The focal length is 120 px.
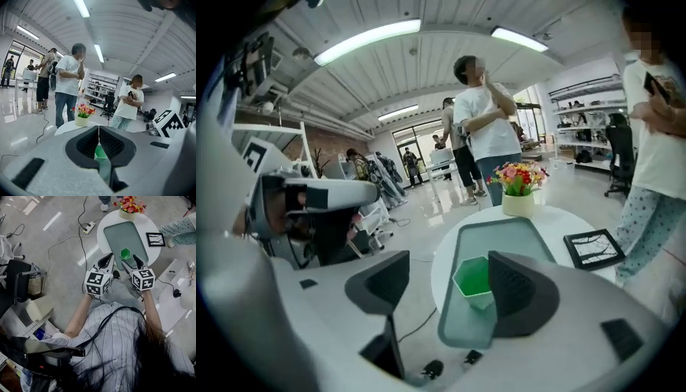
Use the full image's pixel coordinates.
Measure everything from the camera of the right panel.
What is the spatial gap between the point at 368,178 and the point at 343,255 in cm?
167.5

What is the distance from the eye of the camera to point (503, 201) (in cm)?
40.3

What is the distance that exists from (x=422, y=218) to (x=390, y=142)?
12.024 feet

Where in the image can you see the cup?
[472, 282]

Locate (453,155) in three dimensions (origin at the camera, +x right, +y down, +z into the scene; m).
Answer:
(0.188, -0.797, 2.268)

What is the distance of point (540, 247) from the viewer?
9.00 inches

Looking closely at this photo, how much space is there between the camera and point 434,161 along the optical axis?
229.3cm

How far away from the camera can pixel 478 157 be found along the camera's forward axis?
0.80 meters

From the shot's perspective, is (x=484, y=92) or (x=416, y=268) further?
(x=416, y=268)

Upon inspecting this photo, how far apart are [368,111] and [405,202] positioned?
267.1 centimetres

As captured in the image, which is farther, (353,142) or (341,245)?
(353,142)

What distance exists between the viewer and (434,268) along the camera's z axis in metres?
0.28

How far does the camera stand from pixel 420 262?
1060mm

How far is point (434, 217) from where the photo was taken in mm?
1907

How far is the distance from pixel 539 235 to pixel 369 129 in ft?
17.39

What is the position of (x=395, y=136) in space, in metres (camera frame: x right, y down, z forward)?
(-1.907, -2.314, 4.095)

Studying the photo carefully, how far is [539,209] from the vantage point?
357 millimetres

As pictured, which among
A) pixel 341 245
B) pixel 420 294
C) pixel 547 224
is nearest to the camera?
pixel 341 245

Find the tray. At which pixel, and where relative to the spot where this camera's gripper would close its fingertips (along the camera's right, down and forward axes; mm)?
(502, 234), offset (187, 71, 213)
